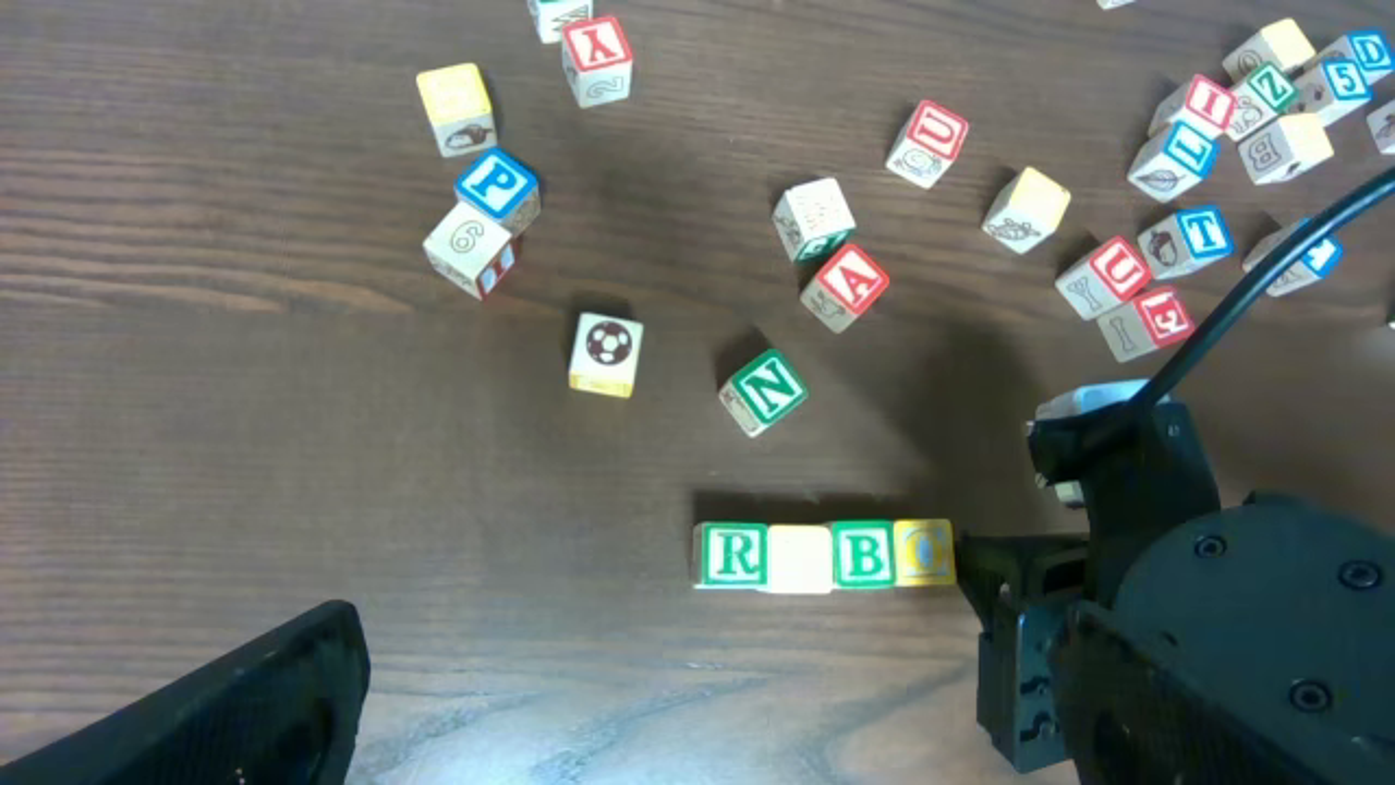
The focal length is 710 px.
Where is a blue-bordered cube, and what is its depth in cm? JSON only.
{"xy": [495, 186], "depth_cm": 33.8}
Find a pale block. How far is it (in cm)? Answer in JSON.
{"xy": [598, 57], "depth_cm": 36.5}
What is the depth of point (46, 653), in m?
0.29
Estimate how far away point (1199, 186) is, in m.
0.45
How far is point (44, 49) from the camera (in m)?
0.35
